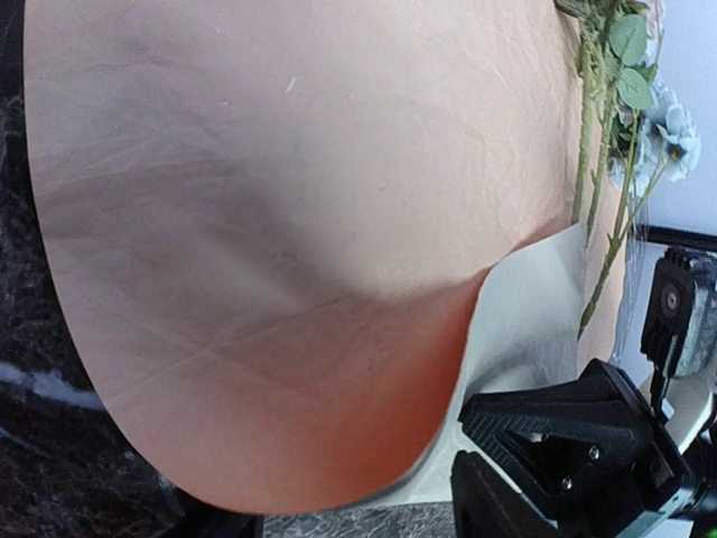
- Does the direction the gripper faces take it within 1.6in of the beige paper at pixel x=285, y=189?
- Nope.
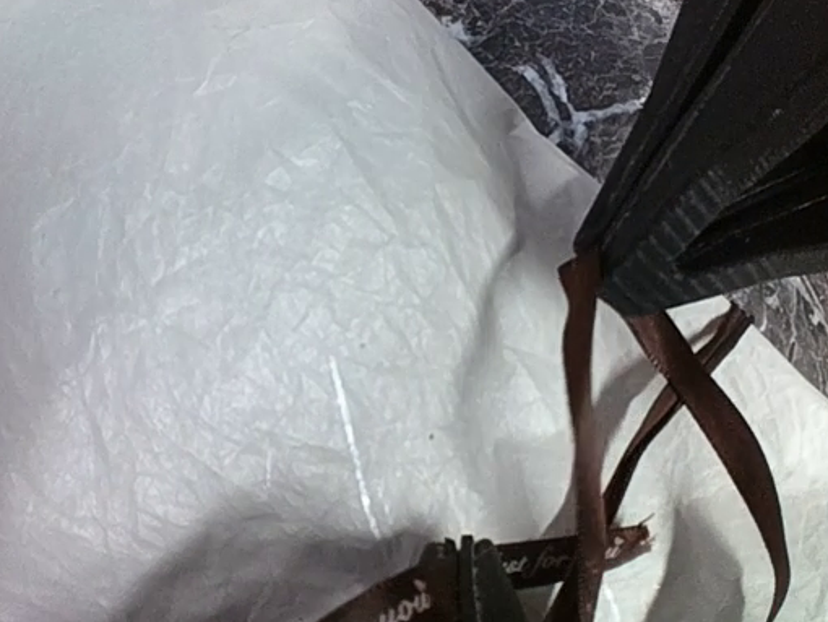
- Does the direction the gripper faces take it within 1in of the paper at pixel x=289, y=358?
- Nope.
